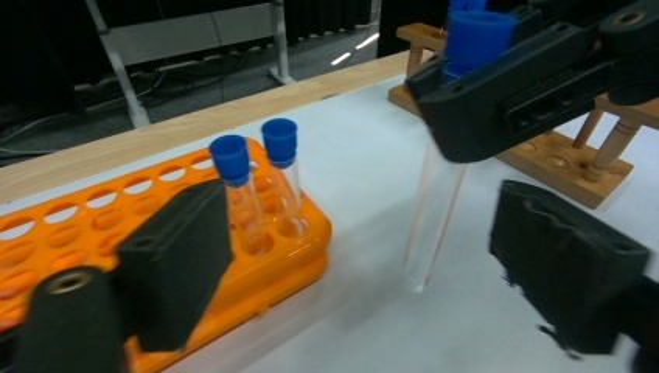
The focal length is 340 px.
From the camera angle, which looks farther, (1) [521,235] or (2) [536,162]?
(2) [536,162]

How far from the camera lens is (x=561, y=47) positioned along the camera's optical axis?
0.076 metres

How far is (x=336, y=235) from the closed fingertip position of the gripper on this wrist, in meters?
0.146

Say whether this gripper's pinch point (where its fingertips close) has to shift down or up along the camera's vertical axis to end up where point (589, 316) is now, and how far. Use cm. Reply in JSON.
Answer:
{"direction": "down", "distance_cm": 1.6}

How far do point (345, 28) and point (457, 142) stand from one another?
8.676ft

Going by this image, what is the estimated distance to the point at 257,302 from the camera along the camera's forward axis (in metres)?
0.193

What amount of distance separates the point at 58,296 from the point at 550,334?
0.781 ft

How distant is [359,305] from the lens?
213 mm

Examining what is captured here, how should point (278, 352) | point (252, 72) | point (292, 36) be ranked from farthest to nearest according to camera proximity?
point (292, 36) → point (252, 72) → point (278, 352)

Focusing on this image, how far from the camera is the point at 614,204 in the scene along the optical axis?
0.928 ft

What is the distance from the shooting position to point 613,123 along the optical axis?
376 mm

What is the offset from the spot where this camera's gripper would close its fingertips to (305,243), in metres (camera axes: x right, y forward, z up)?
(-0.023, 0.078, -0.024)

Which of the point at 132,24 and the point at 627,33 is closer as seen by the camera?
the point at 627,33

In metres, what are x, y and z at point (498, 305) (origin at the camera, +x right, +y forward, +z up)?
(0.108, 0.214, -0.075)

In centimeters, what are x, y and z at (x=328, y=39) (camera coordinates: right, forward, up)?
(-0.7, 236.5, 103.7)

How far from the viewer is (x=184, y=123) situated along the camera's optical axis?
0.412 m

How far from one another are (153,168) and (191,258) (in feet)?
0.620

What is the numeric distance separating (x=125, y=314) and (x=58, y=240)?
17.2cm

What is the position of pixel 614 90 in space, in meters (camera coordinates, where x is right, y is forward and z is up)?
(0.068, 0.080, 0.023)

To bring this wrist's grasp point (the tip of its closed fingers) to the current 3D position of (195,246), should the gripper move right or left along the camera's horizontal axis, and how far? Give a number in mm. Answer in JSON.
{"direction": "left", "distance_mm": 40}

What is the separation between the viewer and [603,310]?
0.200 feet

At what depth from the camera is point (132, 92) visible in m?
1.468

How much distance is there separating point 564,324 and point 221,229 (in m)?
0.080

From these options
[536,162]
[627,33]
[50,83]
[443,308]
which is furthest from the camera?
[50,83]

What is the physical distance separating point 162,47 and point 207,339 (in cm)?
160.5

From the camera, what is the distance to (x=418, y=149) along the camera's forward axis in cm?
33.8

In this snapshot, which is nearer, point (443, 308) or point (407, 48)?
point (443, 308)
